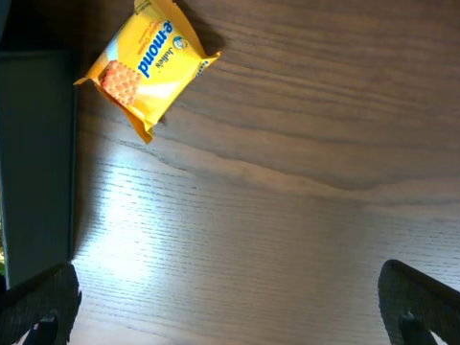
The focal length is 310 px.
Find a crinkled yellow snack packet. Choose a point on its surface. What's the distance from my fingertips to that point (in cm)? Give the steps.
Where the fingertips would meet: pixel (222, 285), depth ≈ 9.5 cm
Crinkled yellow snack packet: pixel (152, 58), depth ≈ 18.4 cm
Ahead = object depth − fingertip depth = 18.4 − 9.5 = 8.9 cm
Right of the fingertips ≈ -4.2 cm
Down from the fingertips ≈ -10.2 cm
Straight-line distance = √(ahead² + right² + down²) = √(8.9² + (-4.2)² + (-10.2)²) = 14.2 cm
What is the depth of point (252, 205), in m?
0.250
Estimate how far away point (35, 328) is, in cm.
8.4
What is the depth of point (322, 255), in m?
0.269
